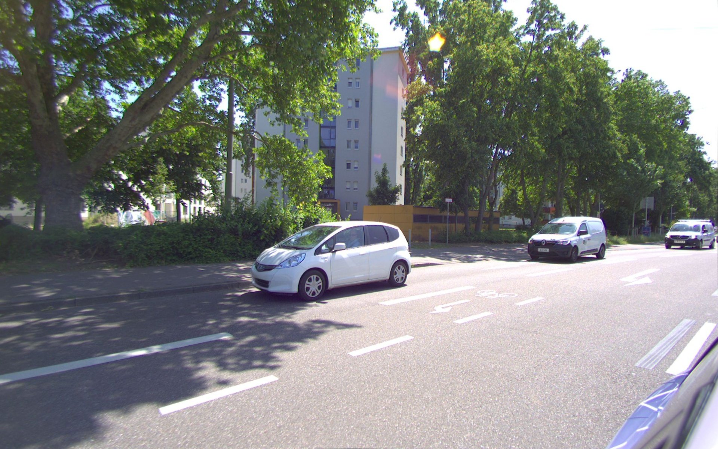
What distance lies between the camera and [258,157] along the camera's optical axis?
18332 millimetres

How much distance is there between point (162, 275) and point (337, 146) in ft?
137

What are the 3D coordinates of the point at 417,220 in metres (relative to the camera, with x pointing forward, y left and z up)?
(24.09, -4.08, 0.01)

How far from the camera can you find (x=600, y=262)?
1406 cm

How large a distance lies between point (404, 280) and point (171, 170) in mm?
28196

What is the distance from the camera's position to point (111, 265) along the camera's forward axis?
9.93m

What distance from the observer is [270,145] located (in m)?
19.1

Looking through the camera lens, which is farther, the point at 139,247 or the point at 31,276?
the point at 139,247

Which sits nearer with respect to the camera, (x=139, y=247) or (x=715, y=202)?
(x=139, y=247)

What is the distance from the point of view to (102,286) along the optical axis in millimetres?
7535

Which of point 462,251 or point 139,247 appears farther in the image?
point 462,251

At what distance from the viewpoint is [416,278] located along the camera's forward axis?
987 cm

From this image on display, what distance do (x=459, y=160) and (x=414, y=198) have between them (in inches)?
1846

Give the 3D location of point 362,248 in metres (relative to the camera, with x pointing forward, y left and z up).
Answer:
(8.04, -0.17, -0.58)

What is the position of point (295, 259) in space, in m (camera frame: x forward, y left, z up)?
(7.21, 1.15, -0.73)

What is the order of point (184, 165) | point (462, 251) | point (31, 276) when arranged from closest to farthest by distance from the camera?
point (31, 276) < point (462, 251) < point (184, 165)

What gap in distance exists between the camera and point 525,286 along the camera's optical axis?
8.62 m

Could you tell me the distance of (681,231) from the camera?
23.7 meters

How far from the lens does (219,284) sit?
8.28 meters

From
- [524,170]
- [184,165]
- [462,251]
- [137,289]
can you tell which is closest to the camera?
[137,289]

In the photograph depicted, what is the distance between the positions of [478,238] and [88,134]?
70.3 ft

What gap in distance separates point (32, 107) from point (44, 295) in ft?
23.1

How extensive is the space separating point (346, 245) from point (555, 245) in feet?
33.0
